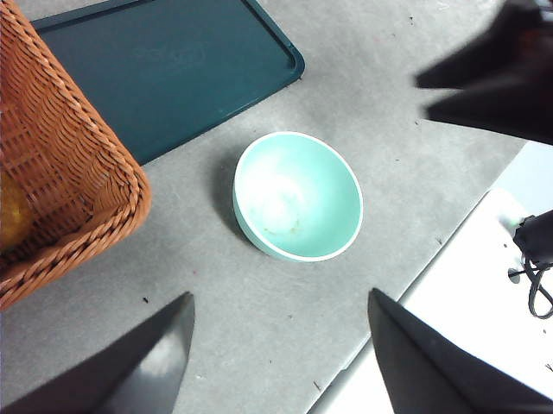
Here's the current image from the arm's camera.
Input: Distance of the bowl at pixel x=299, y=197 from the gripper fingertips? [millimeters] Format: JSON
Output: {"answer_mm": 282}
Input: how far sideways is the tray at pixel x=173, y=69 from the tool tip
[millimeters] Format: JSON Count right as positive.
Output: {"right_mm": -111}
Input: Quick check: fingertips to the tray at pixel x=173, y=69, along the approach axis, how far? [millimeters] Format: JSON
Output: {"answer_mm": 314}
